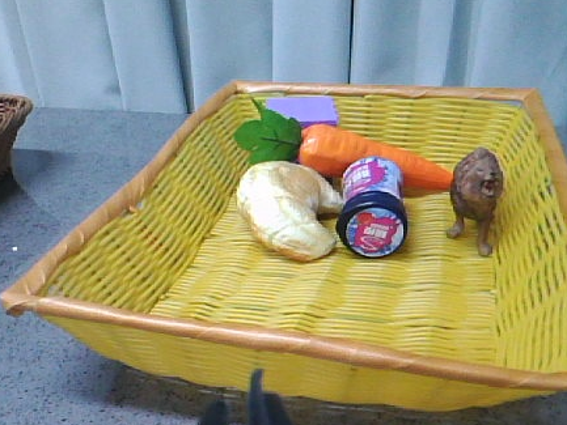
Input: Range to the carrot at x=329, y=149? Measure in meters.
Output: I'd say 0.513 m.
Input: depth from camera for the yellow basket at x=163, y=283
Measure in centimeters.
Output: I'd say 44.4 cm.
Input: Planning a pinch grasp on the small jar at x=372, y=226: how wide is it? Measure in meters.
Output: 0.041 m, roughly.
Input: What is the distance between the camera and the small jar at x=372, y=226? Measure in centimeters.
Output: 45.2 cm or so.
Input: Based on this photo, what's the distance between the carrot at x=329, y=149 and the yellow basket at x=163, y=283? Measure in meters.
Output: 0.177 m
